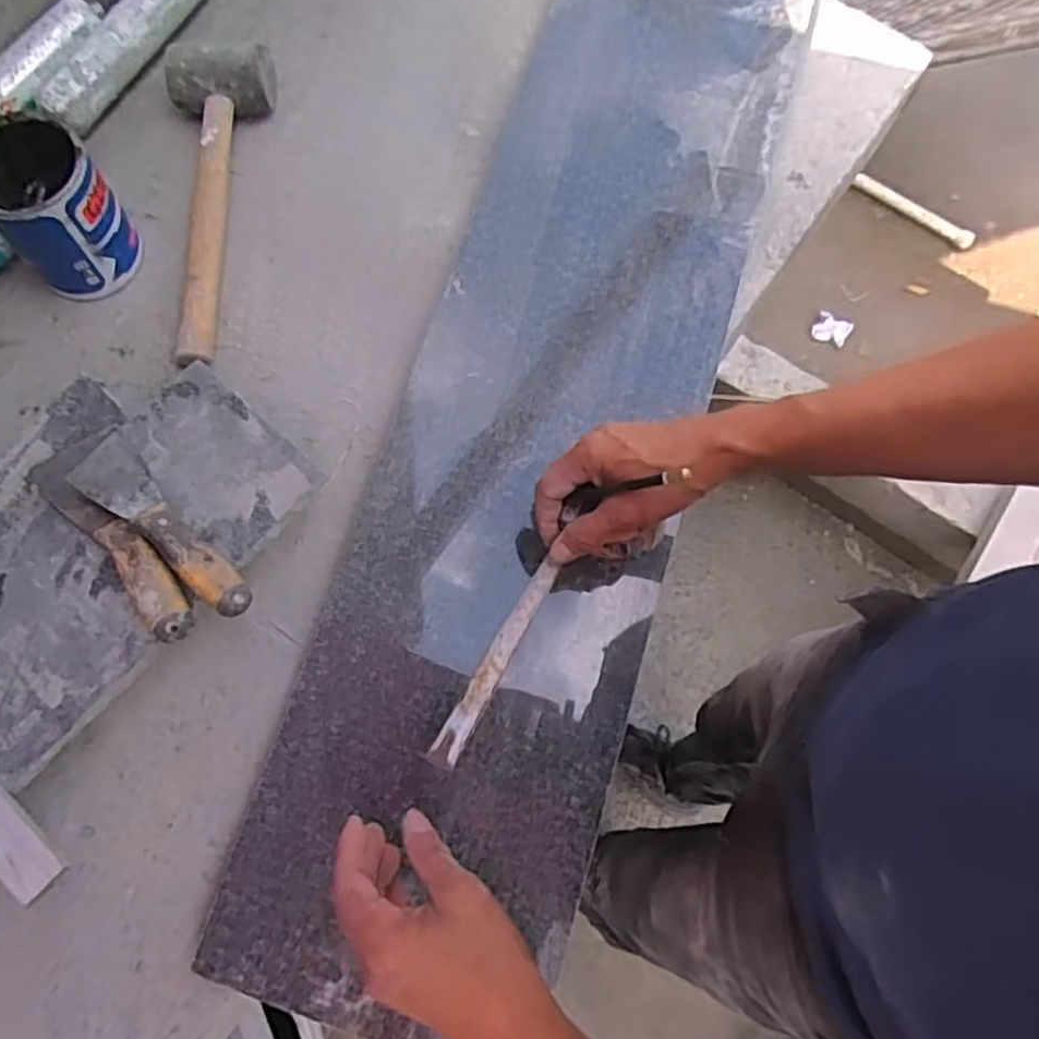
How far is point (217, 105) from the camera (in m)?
0.669
